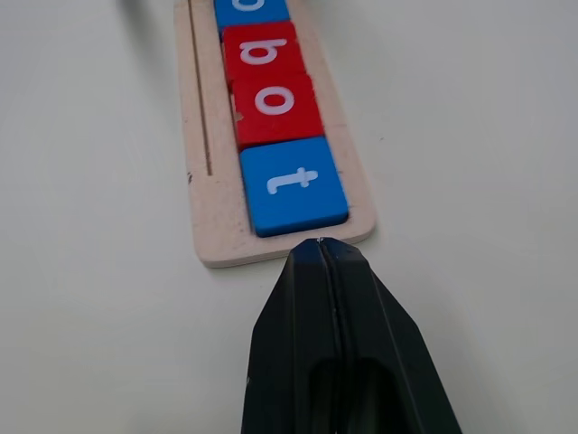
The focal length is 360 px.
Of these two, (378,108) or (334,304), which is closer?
(334,304)

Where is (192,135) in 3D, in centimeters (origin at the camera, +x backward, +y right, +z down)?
(-14.2, -3.6, -3.2)

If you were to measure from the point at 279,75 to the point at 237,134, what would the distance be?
3.3cm

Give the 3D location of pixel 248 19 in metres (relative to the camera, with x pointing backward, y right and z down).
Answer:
(-0.156, -0.016, -0.087)

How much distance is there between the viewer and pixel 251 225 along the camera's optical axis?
0.123 metres

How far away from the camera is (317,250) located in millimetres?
84

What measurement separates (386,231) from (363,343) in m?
0.074

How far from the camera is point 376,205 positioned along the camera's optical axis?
0.431 ft

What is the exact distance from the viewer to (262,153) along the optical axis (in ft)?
0.421

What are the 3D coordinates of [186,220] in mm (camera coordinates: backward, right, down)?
(-129, -35, 1)

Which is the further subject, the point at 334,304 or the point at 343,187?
the point at 343,187

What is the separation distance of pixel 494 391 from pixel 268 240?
86 millimetres

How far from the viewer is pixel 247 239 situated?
12.2 centimetres

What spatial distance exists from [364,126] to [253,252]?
0.231ft

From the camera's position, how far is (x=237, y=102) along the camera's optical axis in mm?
137

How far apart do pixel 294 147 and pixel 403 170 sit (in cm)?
4.4

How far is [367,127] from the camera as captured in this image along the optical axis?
146 mm

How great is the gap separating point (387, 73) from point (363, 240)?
8.2cm

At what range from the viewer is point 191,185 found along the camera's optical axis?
0.132 meters

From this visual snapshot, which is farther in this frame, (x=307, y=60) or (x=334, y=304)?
(x=307, y=60)

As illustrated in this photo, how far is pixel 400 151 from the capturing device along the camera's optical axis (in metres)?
0.143
